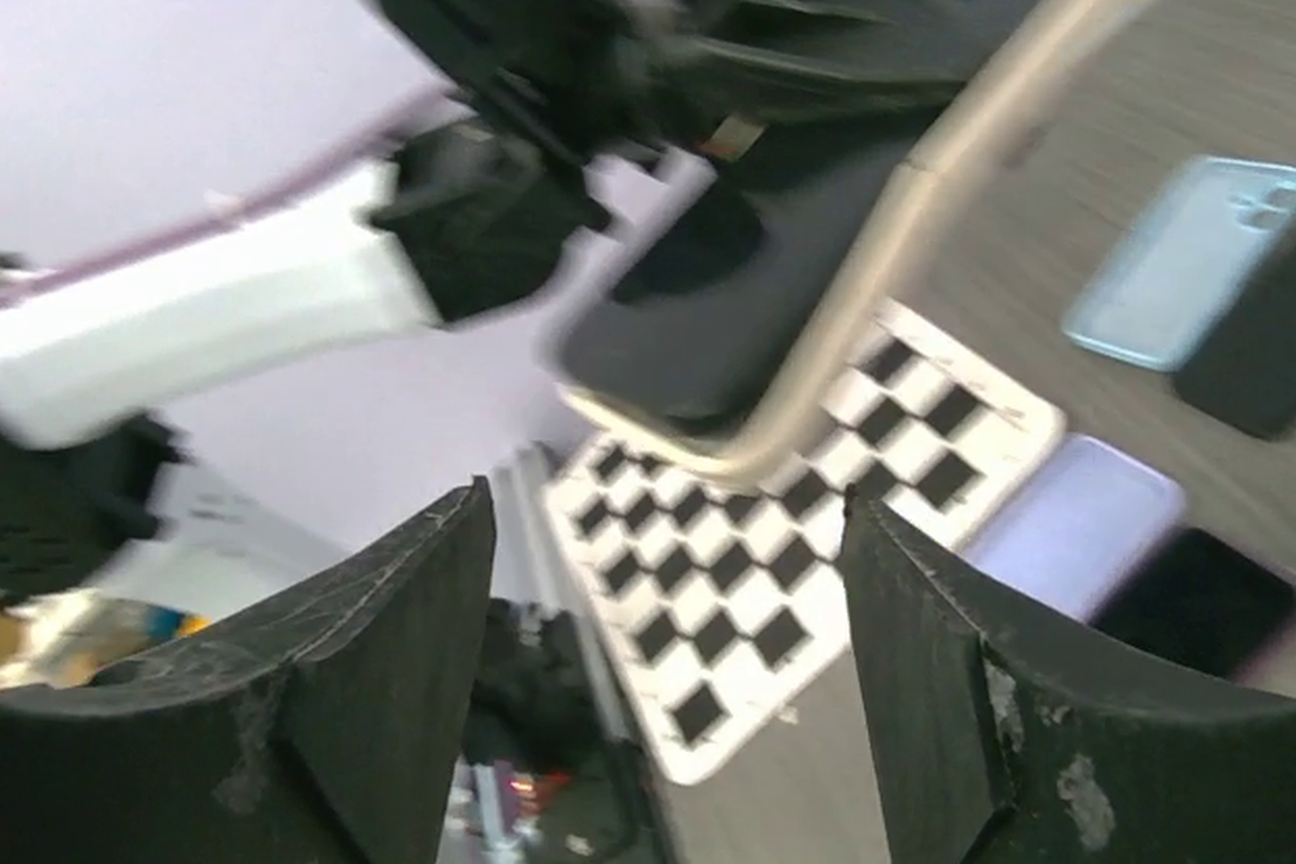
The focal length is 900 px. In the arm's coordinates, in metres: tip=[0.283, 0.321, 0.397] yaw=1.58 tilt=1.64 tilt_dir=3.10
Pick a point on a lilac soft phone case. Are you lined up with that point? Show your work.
Lilac soft phone case: at (1064, 541)
Going straight down, the gripper lands: below the picture
Error right in the picture ≈ 0.010 m
Error up in the picture ≈ 0.206 m
Picture right, in the arm's axes = (cos(yaw), sin(yaw)) = (cos(1.58), sin(1.58)) = (-0.009, 1.000)
Picture up, in the arm's axes = (-sin(yaw), cos(yaw)) = (-1.000, -0.009)
Move = error right × picture right + error up × picture up = 0.010 × (-0.009, 1.000) + 0.206 × (-1.000, -0.009) = (-0.206, 0.008) m
Goal = tip + move = (0.283, 0.321) + (-0.206, 0.008) = (0.077, 0.329) m
Length of the move = √((-0.206)² + 0.008²) = 0.206 m
Lined up (within 0.02 m)? 0.206 ≥ 0.02, so no
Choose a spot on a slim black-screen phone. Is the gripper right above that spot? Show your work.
Slim black-screen phone: at (1205, 603)
Going straight down, the gripper lands: below the picture
Error right in the picture ≈ 0.063 m
Error up in the picture ≈ 0.145 m
Picture right, in the arm's axes = (cos(yaw), sin(yaw)) = (cos(1.58), sin(1.58)) = (-0.009, 1.000)
Picture up, in the arm's axes = (-sin(yaw), cos(yaw)) = (-1.000, -0.009)
Move = error right × picture right + error up × picture up = 0.063 × (-0.009, 1.000) + 0.145 × (-1.000, -0.009) = (-0.146, 0.062) m
Goal = tip + move = (0.283, 0.321) + (-0.146, 0.062) = (0.137, 0.383) m
Length of the move = √((-0.146)² + 0.062²) = 0.159 m
Lined up (within 0.02 m)? 0.159 ≥ 0.02, so no
